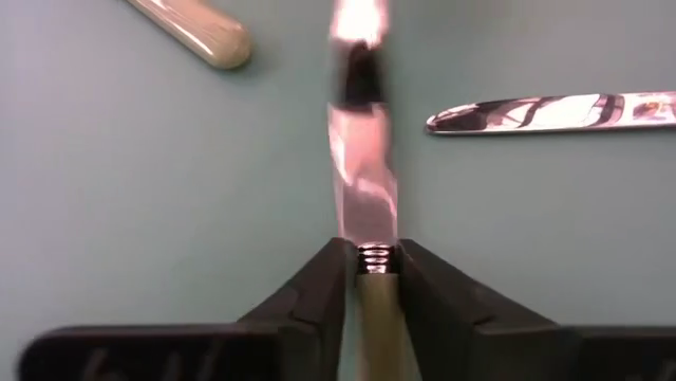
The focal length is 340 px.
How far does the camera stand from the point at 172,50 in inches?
5.01

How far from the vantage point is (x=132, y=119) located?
119 mm

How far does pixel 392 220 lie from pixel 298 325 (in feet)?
0.165

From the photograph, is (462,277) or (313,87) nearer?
(462,277)

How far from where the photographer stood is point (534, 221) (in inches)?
4.18

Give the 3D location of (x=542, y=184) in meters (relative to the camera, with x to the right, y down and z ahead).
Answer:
(0.065, -0.003, 0.109)

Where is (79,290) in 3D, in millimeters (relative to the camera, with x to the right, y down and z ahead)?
(-79, 29, 102)

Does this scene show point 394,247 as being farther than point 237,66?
No

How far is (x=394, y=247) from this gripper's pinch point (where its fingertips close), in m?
0.014

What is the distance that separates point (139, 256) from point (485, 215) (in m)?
0.108

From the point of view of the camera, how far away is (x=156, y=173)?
0.371ft

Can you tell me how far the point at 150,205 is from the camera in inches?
4.33

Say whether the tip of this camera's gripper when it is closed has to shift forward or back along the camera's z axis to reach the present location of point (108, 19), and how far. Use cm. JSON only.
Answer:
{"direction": "forward", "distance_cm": 2.2}

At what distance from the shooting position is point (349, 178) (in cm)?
10.3

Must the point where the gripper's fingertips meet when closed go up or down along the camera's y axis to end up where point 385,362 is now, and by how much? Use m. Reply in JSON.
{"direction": "down", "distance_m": 0.026}

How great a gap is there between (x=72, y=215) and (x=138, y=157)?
1.07 inches

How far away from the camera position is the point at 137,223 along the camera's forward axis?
0.108 meters

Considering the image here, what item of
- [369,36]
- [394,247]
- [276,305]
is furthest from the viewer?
[369,36]

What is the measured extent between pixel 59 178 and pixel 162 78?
0.048 meters

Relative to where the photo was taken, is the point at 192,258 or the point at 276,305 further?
the point at 192,258

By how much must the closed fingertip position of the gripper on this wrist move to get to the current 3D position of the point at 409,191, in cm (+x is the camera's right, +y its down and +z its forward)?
(1.2, -2.0, 0.0)

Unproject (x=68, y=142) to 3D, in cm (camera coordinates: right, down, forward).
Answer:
(-9.4, -1.8, 11.7)

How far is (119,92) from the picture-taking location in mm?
122

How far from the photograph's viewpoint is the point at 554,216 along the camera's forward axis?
106 mm

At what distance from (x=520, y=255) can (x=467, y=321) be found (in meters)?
0.054

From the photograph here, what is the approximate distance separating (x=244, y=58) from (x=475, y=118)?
0.274 feet

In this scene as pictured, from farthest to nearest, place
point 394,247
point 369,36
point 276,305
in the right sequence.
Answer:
point 369,36 → point 394,247 → point 276,305
